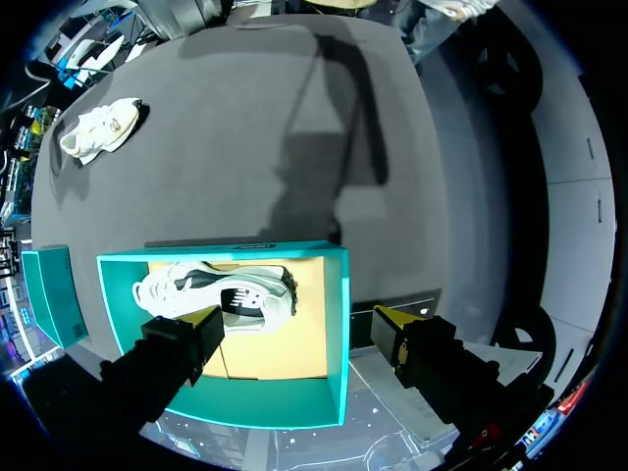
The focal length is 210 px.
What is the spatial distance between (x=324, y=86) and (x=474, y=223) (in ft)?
1.510

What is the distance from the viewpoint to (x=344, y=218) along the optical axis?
0.357 m

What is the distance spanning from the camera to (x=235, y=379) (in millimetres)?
346

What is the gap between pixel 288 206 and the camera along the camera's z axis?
0.350 m

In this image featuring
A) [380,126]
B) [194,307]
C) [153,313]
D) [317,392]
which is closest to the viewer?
[194,307]

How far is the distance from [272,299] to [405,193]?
30.6 centimetres

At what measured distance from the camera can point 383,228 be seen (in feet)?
1.191

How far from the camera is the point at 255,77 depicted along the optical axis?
1.090ft

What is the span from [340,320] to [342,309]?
0.026m

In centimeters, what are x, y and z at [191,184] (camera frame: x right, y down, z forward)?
(-21.4, -9.3, 33.6)

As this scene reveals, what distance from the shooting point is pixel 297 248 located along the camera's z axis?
0.228 m

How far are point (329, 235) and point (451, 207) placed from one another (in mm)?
287

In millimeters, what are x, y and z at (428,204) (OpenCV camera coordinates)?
(246, -62, 369)

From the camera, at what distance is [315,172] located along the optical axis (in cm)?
35.1

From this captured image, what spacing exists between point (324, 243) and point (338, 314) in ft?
0.310

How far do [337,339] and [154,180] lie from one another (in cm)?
44.0

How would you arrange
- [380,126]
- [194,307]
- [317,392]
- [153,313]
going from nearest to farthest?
[194,307]
[153,313]
[317,392]
[380,126]

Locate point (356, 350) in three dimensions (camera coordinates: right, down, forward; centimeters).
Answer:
(10.0, 23.5, 36.7)

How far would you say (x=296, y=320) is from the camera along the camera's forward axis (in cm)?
35.6

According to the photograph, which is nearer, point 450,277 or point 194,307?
point 194,307

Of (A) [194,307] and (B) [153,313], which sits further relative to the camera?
(B) [153,313]

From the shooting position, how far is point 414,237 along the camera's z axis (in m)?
0.369

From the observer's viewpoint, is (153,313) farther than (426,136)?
No
